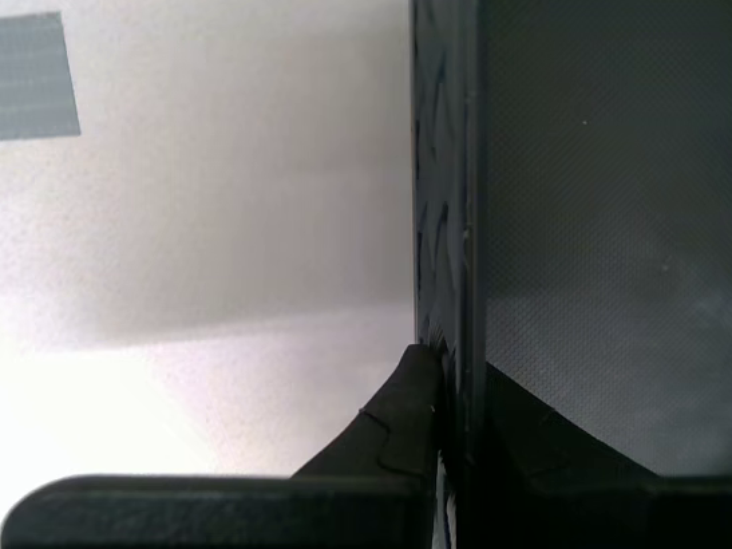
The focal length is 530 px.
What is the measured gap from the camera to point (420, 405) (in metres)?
0.075

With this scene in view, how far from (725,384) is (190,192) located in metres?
0.140

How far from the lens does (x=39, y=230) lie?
0.357 ft

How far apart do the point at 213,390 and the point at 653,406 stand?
0.360 feet

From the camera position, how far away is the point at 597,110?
11.7 centimetres

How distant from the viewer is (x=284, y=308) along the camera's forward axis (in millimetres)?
116

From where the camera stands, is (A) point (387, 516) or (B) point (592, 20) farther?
(B) point (592, 20)

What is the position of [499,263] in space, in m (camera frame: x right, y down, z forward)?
(0.031, -0.003, 0.122)

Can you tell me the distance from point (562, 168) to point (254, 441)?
0.094m

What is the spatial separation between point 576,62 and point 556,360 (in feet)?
0.229

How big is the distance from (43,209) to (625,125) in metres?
0.127

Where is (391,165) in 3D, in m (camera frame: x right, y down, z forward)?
(0.006, -0.024, 0.114)

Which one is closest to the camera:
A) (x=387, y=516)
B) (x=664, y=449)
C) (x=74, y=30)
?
(x=387, y=516)

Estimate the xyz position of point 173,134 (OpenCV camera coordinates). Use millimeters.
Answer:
(-39, -29, 109)

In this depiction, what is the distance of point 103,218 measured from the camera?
110 mm

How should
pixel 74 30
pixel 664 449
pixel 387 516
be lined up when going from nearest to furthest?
1. pixel 387 516
2. pixel 74 30
3. pixel 664 449

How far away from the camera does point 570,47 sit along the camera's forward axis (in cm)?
11.4

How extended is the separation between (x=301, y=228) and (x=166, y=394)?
0.047 meters

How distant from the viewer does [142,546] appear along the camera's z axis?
0.035m

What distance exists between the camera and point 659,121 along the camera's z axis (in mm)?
118

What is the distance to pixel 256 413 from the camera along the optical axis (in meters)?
0.119

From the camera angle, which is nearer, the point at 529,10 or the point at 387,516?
the point at 387,516
